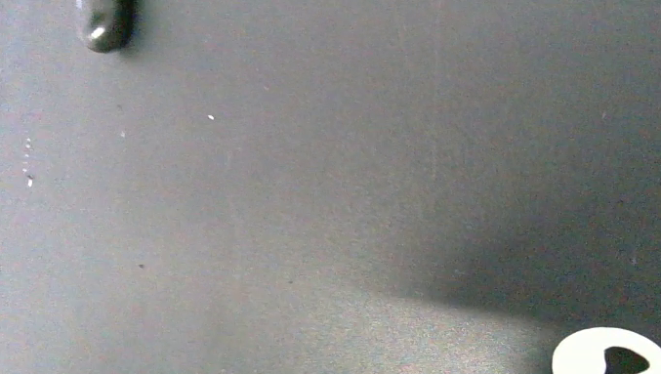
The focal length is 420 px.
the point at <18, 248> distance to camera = 36.9 cm
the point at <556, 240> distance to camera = 11.9 cm
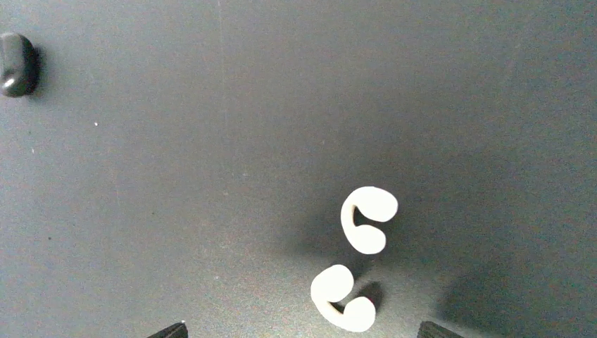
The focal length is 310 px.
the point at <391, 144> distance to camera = 13.5 cm
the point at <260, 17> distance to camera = 18.0 cm
